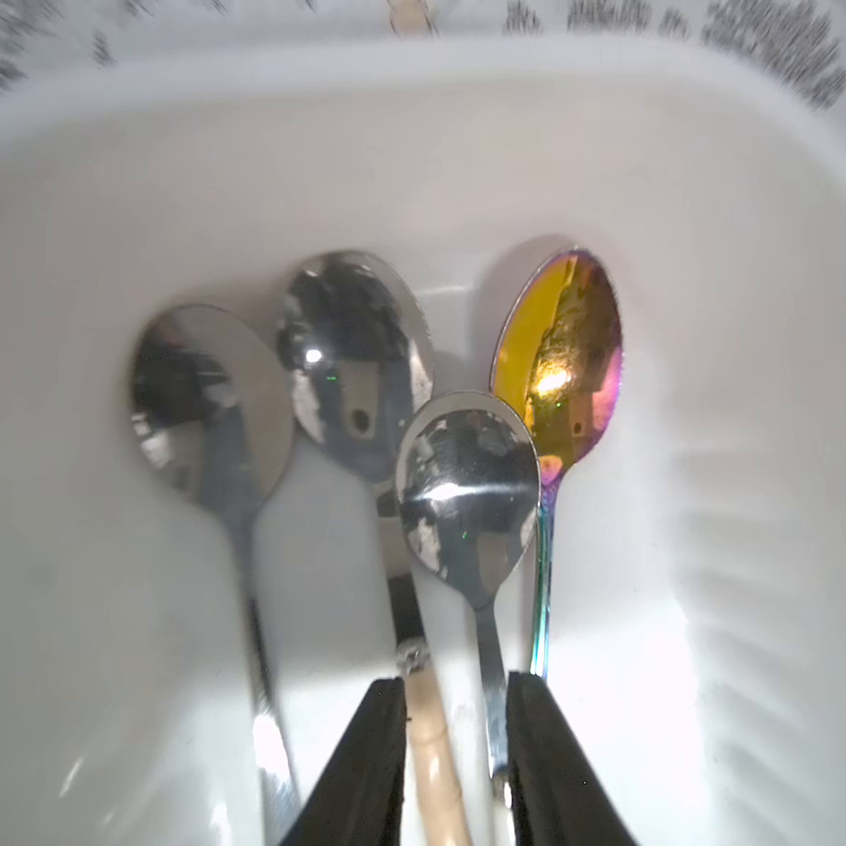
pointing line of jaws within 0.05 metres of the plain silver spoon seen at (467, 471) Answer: Yes.
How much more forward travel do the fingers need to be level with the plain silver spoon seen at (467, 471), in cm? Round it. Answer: 3
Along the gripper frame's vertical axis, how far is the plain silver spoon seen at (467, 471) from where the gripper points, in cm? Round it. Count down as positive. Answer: -3
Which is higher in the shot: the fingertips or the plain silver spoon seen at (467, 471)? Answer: The plain silver spoon seen at (467, 471).
